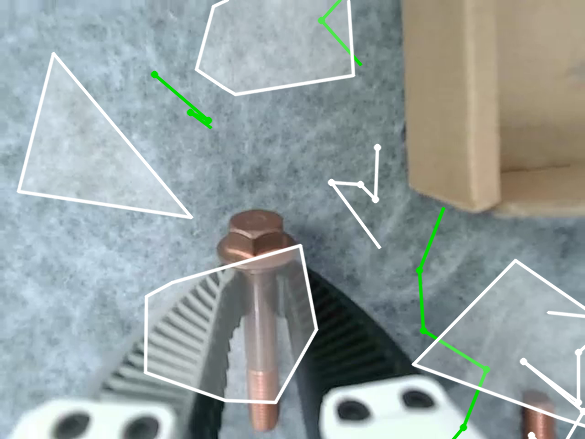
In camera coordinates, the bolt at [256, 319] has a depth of 5 in.
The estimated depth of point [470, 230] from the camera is 5 in.
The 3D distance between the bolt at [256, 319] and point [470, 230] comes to 3 in.
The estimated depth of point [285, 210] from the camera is 5 in.
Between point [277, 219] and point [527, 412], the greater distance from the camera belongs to point [527, 412].
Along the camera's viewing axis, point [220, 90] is 5 in out.
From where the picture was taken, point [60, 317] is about 5 in away.
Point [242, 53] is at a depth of 4 in.
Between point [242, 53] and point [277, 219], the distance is 2 in.
